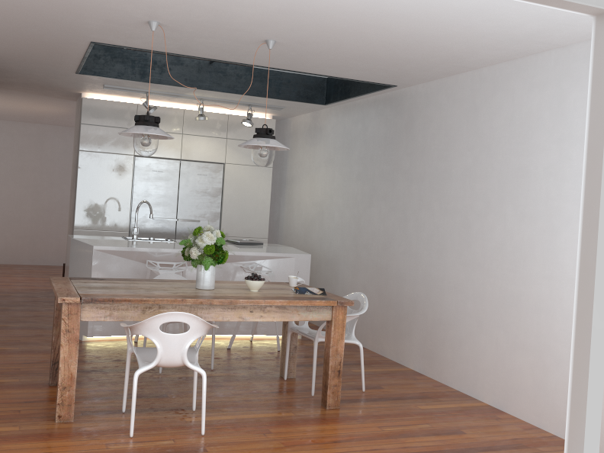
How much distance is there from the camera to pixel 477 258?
520cm

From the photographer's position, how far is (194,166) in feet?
27.1

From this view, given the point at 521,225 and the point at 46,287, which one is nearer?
the point at 521,225

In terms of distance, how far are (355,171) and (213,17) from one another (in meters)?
3.16

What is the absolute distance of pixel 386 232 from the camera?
6.45m

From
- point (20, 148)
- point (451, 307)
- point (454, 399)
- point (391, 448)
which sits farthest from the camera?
point (20, 148)

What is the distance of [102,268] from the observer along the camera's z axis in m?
6.04

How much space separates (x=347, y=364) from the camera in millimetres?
5929

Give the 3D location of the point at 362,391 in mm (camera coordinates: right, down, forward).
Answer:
(450, 1228, 5097)

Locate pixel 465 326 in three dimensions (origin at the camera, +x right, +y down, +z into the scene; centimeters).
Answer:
(126, 77, 529)

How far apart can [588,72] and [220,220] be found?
16.8 feet

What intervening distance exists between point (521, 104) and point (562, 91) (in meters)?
0.39

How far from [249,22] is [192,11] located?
39cm

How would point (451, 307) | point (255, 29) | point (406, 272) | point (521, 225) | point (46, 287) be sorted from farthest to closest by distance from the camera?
1. point (46, 287)
2. point (406, 272)
3. point (451, 307)
4. point (521, 225)
5. point (255, 29)

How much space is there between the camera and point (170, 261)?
6333 mm

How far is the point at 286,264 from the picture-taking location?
6.73 m

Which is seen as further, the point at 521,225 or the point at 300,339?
the point at 300,339

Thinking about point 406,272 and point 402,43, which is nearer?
point 402,43

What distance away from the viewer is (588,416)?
2.94 m

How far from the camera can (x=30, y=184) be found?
38.7 ft

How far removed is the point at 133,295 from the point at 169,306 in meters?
0.23

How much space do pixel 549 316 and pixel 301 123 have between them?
15.5ft

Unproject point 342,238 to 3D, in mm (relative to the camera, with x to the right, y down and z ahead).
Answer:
(437, 126, 7291)
